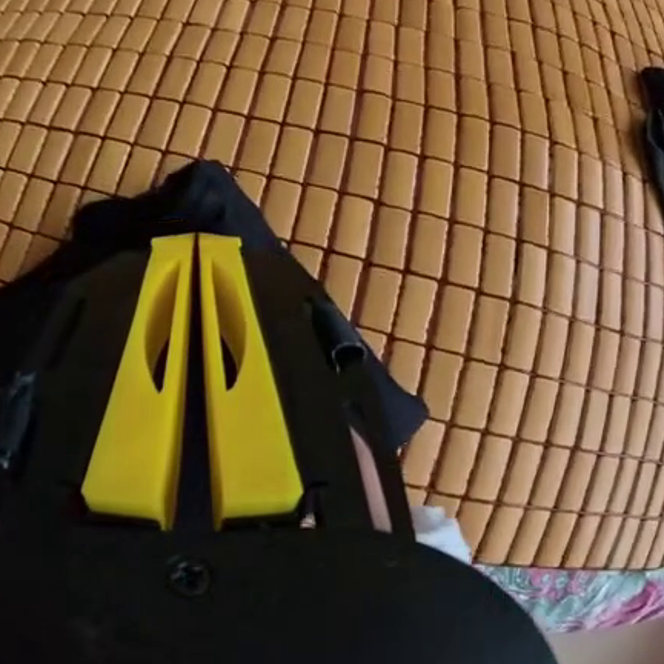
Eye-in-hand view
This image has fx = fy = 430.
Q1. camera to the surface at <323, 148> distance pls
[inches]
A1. 9.5 in

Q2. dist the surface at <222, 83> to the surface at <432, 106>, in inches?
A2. 5.4 in

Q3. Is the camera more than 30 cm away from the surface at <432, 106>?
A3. nope

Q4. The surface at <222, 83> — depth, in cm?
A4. 23.8 cm

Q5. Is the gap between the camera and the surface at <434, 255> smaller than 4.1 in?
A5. nope

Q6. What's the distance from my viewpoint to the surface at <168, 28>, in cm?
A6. 23.4 cm

